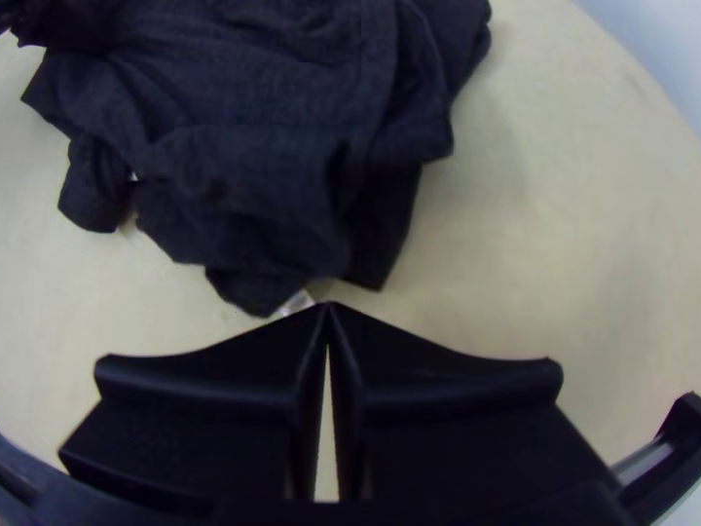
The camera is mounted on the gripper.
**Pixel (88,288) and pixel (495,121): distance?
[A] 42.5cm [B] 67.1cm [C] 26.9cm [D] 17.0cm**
C

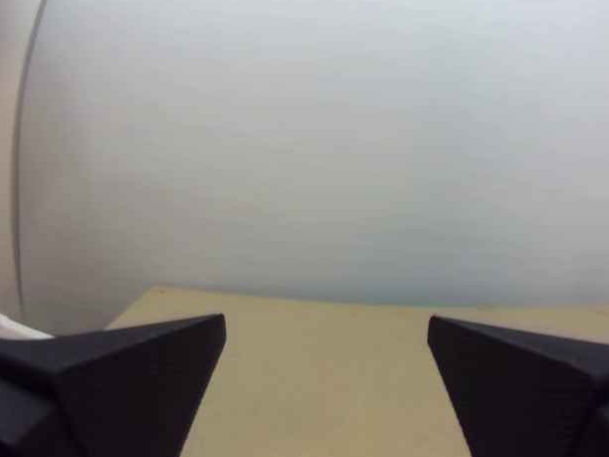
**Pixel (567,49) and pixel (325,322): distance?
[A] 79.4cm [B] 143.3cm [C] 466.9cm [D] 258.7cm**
A

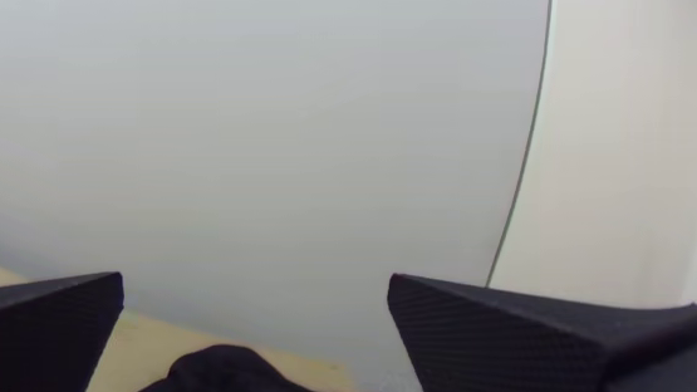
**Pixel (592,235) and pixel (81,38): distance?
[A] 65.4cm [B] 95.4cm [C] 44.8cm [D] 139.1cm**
B

